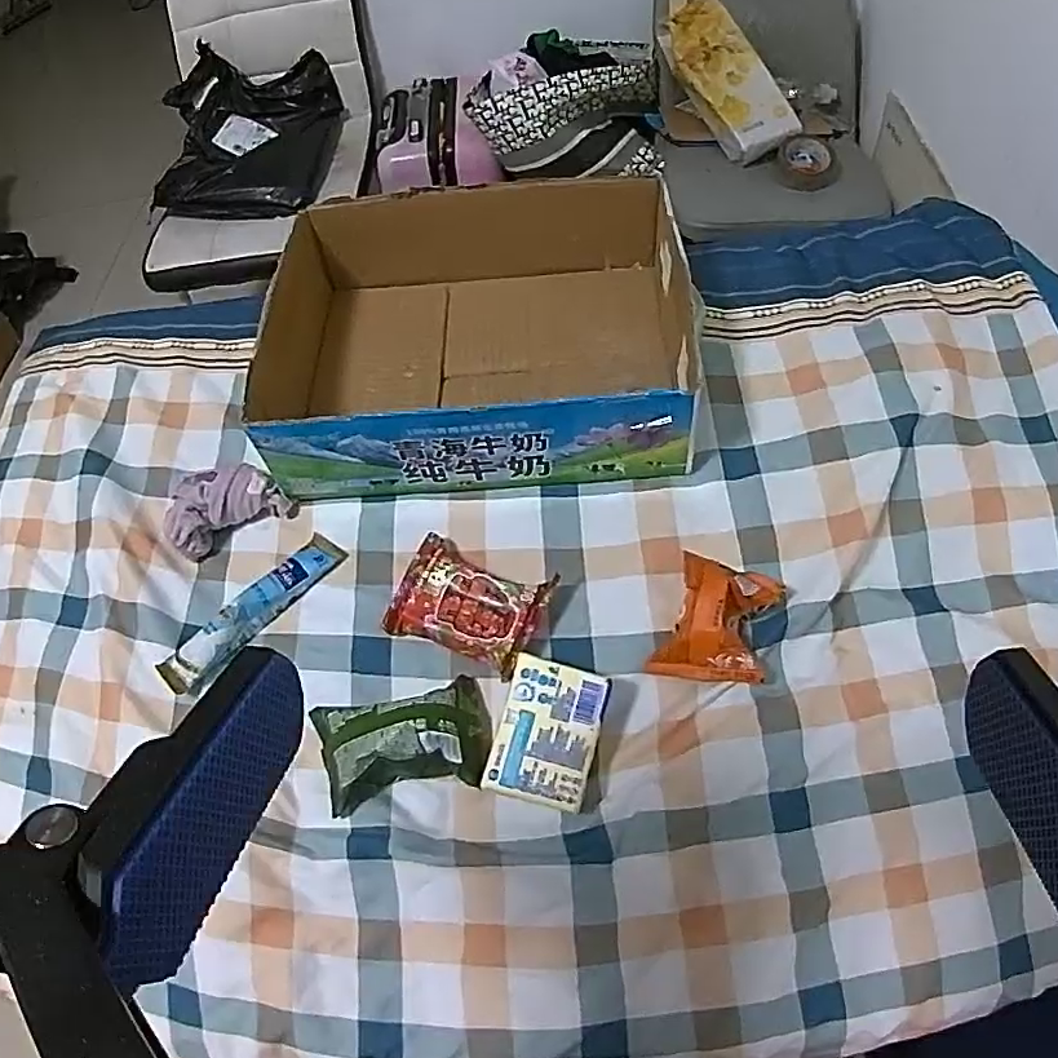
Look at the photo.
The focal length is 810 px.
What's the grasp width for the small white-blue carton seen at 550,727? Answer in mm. 65 millimetres.
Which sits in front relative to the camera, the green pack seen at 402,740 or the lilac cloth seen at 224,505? The green pack.
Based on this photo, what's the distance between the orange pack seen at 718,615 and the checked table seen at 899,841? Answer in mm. 210 millimetres.
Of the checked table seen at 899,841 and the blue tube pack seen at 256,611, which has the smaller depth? The checked table.
